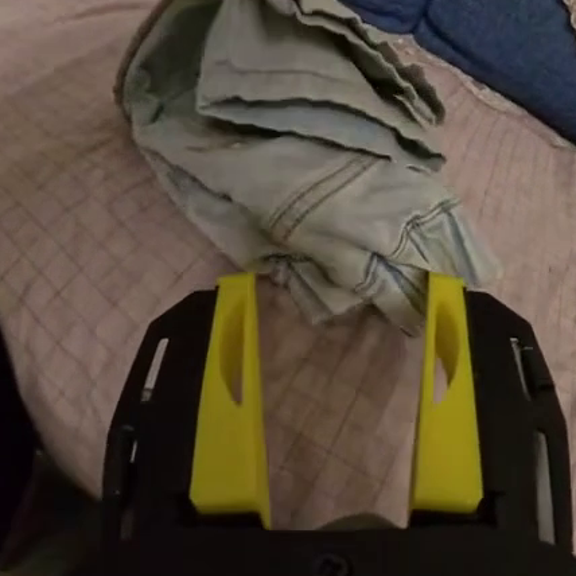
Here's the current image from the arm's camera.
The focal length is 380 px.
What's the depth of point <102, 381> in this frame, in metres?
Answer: 0.193
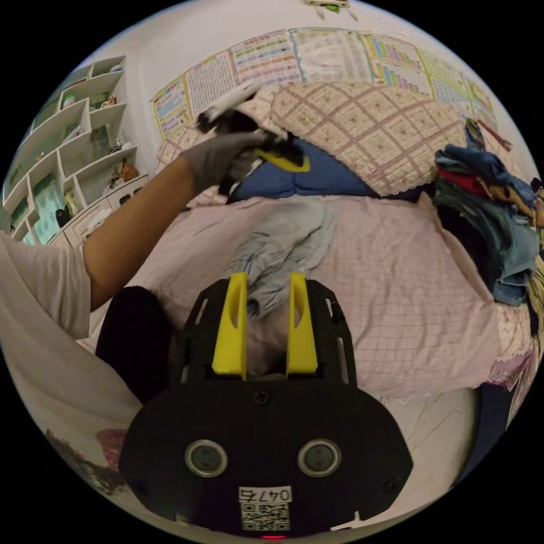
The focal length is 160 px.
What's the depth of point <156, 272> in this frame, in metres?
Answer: 0.454
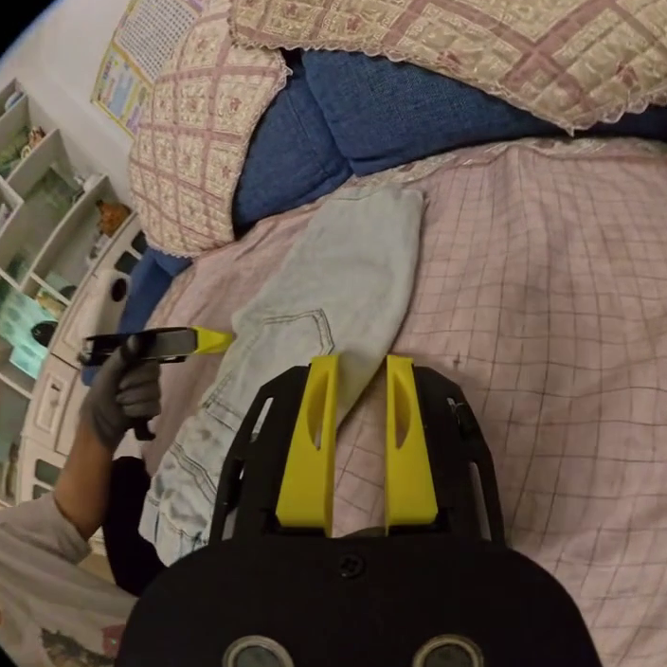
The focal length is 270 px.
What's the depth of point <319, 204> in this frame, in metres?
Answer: 0.495
